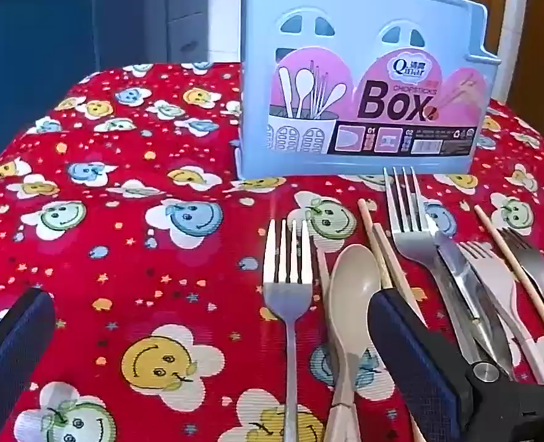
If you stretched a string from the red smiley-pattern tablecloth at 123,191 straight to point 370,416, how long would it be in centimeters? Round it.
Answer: 19
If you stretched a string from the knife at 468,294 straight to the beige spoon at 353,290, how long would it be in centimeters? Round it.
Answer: 7
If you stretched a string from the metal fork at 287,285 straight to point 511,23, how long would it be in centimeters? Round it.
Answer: 153
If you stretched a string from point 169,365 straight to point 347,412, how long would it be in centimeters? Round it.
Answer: 7
